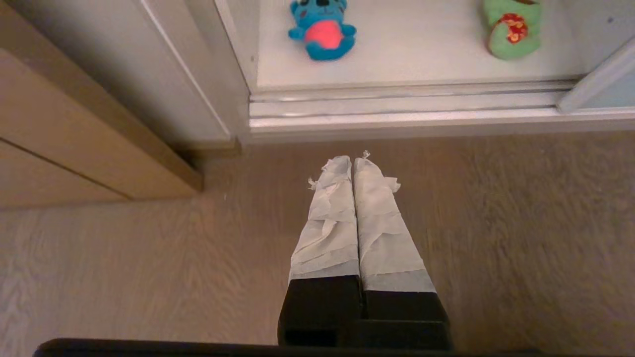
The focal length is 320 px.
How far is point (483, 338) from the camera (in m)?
0.642
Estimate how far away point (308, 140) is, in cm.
77.2
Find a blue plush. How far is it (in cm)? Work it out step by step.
Pixel: (318, 14)
Edge pixels: (289, 30), (356, 30)
Span in pixels = 356 − 289 = 67 px
Actual span ≈ 15.1 cm
Depth = focal length × actual span / span in pixels = 320 × 15.1 / 67 = 72.1 cm
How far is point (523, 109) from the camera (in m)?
0.721
